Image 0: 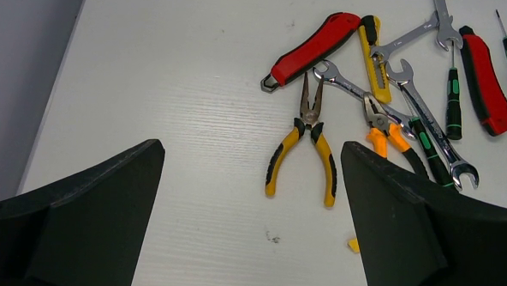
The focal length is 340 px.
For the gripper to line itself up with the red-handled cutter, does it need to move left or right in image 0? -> right
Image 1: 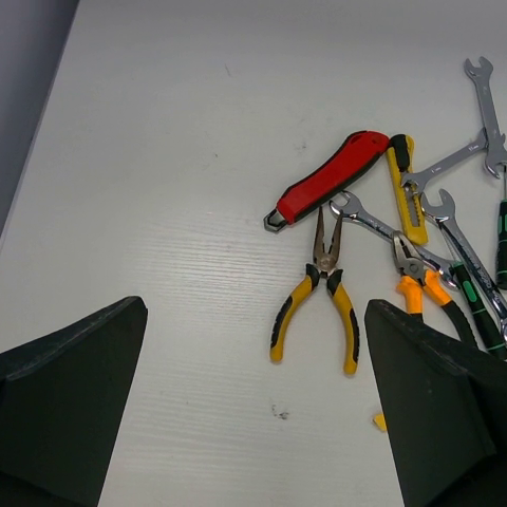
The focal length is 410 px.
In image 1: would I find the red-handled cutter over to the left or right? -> right
